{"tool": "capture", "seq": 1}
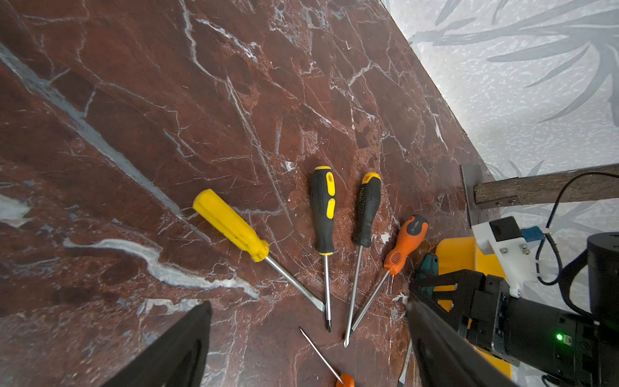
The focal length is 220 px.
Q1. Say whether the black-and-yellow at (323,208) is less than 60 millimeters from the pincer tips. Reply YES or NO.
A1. NO

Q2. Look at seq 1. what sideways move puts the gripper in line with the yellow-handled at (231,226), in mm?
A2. left by 56 millimeters

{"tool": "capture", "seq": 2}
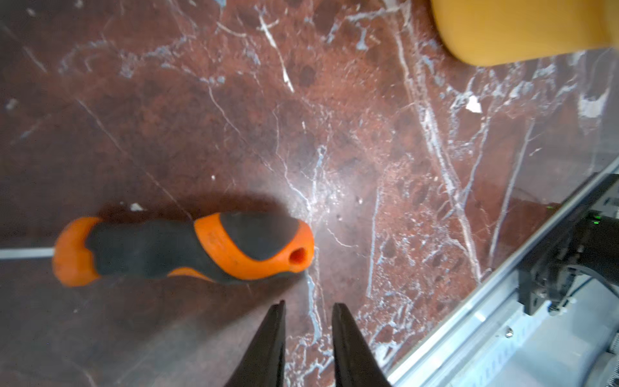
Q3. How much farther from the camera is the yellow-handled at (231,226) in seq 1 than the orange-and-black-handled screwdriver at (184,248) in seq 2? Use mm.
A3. 89 millimeters

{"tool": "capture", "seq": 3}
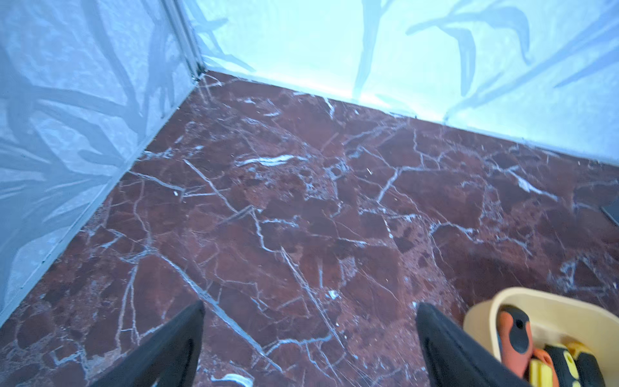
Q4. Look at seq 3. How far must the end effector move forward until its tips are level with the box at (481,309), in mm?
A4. 101 millimeters

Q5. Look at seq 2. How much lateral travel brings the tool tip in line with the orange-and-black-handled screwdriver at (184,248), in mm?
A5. left by 40 millimeters

